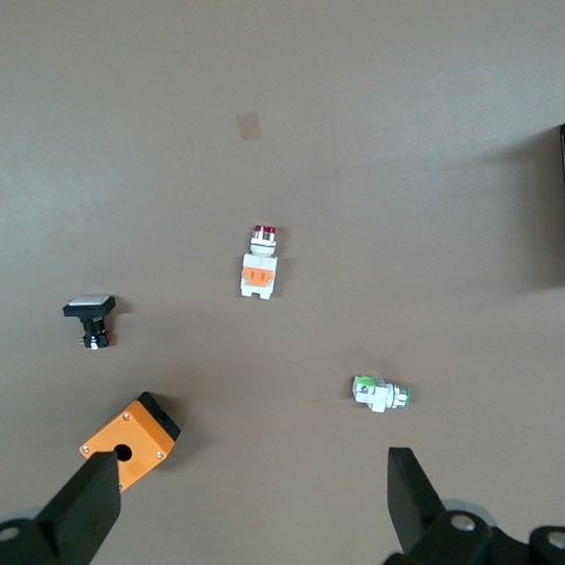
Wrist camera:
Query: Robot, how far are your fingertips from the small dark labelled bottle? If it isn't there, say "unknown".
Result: unknown
